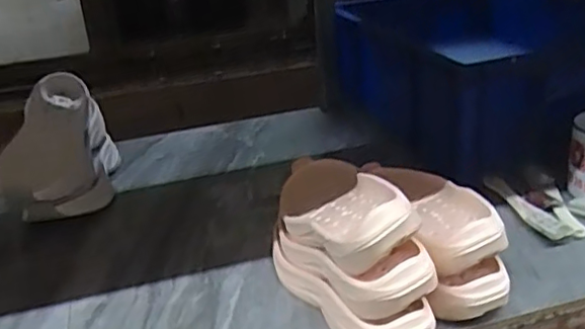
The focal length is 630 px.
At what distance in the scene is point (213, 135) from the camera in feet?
3.526

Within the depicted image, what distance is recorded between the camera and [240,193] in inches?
34.70

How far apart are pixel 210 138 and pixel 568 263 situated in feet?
2.026

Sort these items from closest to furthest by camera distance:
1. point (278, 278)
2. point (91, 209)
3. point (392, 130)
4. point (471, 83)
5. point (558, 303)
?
1. point (558, 303)
2. point (278, 278)
3. point (471, 83)
4. point (91, 209)
5. point (392, 130)

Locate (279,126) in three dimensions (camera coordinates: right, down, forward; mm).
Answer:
(-21, -65, 1061)

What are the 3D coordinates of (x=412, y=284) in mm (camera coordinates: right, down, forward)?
(97, 98, 506)

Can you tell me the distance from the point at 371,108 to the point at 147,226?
39.9 cm

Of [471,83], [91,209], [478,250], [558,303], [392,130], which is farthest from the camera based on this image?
[392,130]

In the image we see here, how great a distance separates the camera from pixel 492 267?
574mm

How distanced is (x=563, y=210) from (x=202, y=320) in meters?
0.434

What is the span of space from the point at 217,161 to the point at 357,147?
228mm

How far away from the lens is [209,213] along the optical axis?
2.802 feet

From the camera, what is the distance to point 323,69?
1.121 meters

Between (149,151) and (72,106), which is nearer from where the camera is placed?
(72,106)

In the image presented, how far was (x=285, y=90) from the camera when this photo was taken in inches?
70.98

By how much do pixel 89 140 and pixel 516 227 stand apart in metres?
0.587

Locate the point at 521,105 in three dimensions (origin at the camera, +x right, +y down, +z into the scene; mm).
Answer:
(290, -74, 787)

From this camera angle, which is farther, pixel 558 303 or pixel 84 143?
pixel 84 143

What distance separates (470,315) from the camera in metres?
0.565

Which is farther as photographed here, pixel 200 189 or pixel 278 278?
pixel 200 189

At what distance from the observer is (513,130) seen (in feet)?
2.652

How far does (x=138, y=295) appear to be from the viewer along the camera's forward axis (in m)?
0.673

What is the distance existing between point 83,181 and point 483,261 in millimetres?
512
